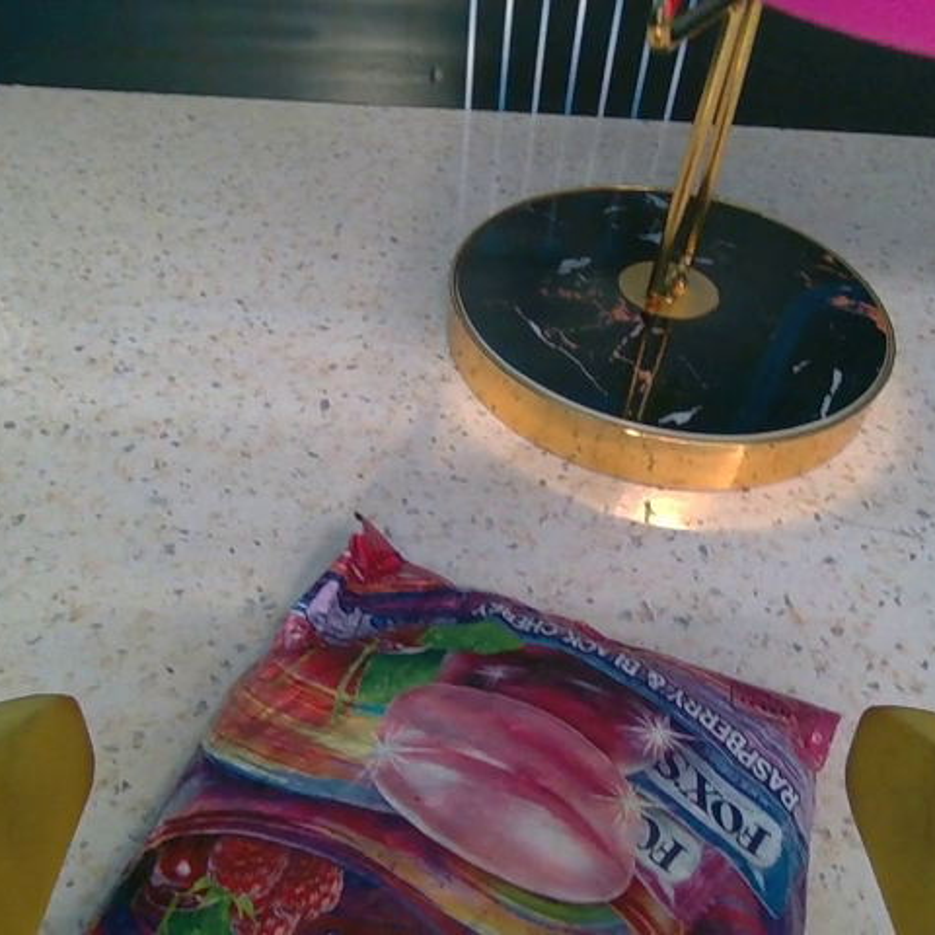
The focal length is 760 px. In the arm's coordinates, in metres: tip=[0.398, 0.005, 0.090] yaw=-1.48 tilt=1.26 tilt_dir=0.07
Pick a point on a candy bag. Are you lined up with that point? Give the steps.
Candy bag: pixel (515, 780)
Where the gripper would land if lowered straight down: (449, 869)
Error right in the image ~ 0.012 m
Error up in the image ~ 0.016 m
Image right, in the arm's axes = (cos(yaw), sin(yaw)) = (cos(-1.48), sin(-1.48)) = (0.091, -0.996)
Image up, in the arm's axes = (-sin(yaw), cos(yaw)) = (0.996, 0.091)
Move = error right * image right + error up * image up = 0.012 * (0.091, -0.996) + 0.016 * (0.996, 0.091) = (0.017, -0.010) m
New position = tip + move = (0.398, 0.005) + (0.017, -0.010) = (0.415, -0.005) m
Length of the move = sqrt(0.017**2 + (-0.010)**2) = 0.01972 m
Lined up (within 0.02 m)? 0.01972 < 0.02, so yes
